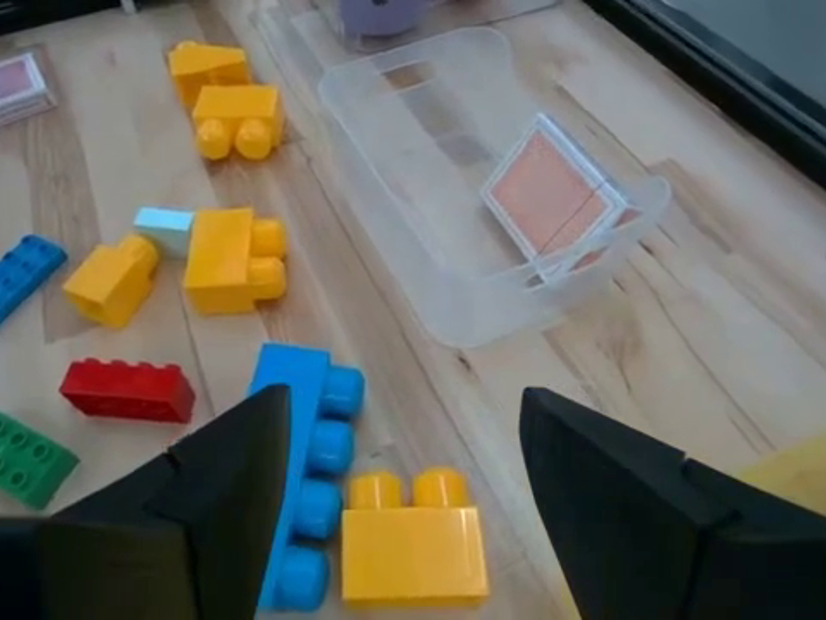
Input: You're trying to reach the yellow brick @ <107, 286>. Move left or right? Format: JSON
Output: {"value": "left"}
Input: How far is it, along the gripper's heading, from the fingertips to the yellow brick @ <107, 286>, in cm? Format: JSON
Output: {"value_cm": 22.8}
